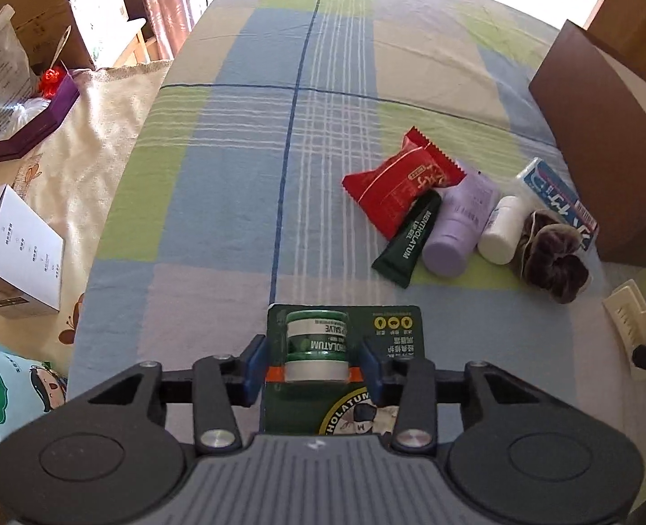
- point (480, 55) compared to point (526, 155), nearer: point (526, 155)
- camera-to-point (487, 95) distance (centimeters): 30.3
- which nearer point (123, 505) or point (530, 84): point (123, 505)
